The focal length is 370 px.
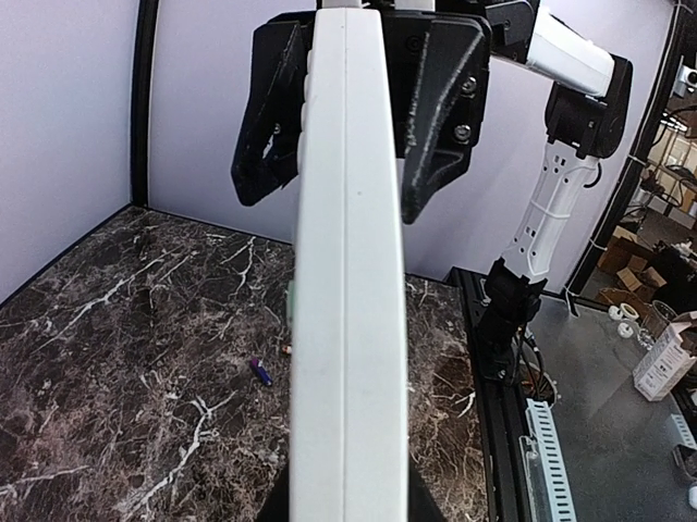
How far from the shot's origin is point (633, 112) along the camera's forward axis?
0.534 meters

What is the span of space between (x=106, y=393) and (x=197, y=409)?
114 mm

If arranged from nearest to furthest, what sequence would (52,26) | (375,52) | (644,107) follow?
1. (375,52)
2. (52,26)
3. (644,107)

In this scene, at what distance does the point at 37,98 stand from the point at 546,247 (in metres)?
0.777

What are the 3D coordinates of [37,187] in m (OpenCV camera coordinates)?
(-0.495, -0.122, 0.464)

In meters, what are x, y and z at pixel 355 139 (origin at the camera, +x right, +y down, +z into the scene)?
(0.004, -0.028, 0.082)

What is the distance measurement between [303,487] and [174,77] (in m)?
0.809

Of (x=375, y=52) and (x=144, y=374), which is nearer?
(x=375, y=52)

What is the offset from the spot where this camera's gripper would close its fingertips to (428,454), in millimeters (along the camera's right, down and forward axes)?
(101, 170, 296)

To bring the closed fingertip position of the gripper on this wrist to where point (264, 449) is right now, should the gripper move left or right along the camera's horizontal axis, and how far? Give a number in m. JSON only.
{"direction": "left", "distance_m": 0.083}

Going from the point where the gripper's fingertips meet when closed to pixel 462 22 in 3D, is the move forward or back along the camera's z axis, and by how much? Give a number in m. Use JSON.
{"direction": "forward", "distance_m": 0.026}

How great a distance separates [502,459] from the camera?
38.9 cm

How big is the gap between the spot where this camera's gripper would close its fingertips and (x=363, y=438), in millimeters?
45

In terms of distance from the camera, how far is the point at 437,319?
0.612m

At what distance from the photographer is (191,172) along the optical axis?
761 millimetres

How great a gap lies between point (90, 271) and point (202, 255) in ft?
0.656

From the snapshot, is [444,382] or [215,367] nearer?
[215,367]

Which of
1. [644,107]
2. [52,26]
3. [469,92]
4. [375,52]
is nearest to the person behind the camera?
[375,52]

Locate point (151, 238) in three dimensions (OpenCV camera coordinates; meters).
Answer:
(-0.350, -0.044, 0.637)

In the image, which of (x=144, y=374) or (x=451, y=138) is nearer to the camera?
(x=451, y=138)

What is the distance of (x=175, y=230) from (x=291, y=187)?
0.246m

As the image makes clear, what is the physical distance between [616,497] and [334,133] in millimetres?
575

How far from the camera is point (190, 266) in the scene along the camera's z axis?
591mm

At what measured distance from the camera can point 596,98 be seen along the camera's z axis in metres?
0.326

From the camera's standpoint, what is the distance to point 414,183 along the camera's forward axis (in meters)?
0.103

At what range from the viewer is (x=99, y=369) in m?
0.381

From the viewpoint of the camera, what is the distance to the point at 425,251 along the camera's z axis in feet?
2.545
